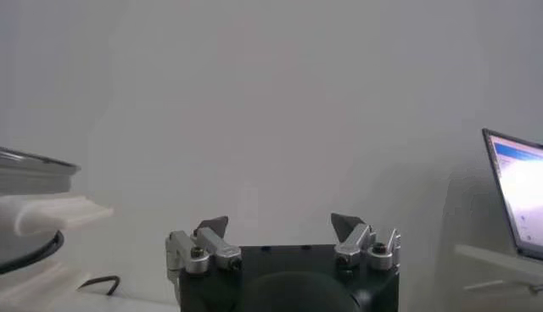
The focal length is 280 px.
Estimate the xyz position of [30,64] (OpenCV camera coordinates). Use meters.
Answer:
(-0.446, -0.178, 0.508)

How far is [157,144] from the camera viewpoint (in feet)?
1.750

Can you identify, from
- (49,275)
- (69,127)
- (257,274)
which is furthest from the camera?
(69,127)

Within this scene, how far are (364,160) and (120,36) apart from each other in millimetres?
554

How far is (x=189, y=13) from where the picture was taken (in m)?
0.561

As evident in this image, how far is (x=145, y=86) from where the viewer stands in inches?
21.23

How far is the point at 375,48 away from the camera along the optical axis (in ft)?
2.062

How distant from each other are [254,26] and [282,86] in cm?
13.7

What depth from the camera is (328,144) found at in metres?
0.593

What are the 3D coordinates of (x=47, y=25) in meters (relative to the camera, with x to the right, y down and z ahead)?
(-0.420, -0.252, 0.516)

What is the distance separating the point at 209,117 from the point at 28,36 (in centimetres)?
35.7

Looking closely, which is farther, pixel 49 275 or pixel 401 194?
pixel 401 194

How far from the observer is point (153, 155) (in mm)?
530

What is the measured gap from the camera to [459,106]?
0.656 m

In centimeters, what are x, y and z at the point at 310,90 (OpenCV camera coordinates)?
(8.0, -15.1, 59.6)

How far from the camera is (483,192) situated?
2.131ft

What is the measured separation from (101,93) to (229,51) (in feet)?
0.851

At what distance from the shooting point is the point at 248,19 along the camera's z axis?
58.1 cm

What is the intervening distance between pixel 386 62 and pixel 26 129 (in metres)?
0.735

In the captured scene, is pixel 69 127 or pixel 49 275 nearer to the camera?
pixel 49 275

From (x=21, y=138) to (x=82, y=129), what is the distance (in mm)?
103

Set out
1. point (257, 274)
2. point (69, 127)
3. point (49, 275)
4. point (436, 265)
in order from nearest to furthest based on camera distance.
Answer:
point (257, 274), point (49, 275), point (69, 127), point (436, 265)
